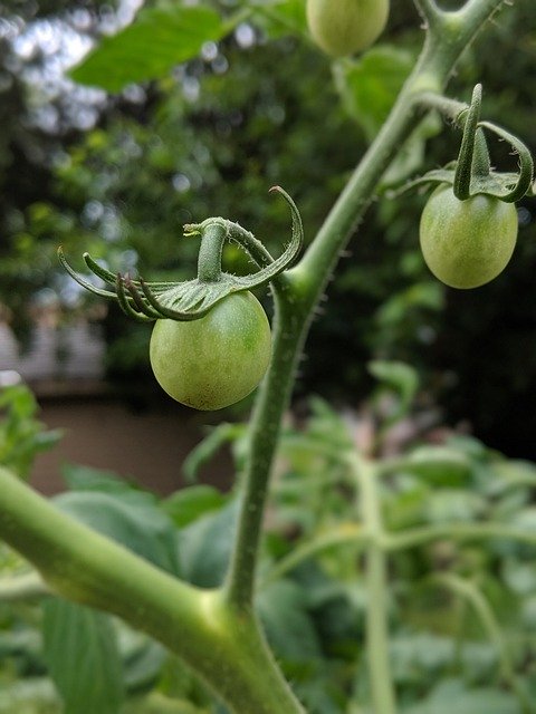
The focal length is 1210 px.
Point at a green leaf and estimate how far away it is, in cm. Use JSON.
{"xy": [150, 46], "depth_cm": 29.1}
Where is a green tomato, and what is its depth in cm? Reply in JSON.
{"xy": [213, 354], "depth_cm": 15.8}
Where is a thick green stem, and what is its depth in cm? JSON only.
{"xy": [266, 436], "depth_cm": 21.1}
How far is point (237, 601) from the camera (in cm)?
21.8
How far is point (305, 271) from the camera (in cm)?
20.1
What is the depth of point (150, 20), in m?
0.284
